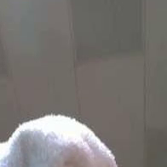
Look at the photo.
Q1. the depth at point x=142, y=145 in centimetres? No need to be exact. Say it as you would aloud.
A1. one hundred forty-two centimetres

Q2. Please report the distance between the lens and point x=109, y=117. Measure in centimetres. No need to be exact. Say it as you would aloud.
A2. one hundred thirty-six centimetres

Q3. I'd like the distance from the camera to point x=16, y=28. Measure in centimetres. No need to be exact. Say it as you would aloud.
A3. one hundred twenty centimetres

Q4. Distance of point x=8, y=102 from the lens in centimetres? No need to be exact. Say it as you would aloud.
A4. one hundred thirty-two centimetres

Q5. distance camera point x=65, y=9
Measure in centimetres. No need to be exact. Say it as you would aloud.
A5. one hundred seventeen centimetres

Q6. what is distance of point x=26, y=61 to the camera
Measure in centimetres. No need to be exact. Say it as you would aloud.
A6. one hundred twenty-five centimetres

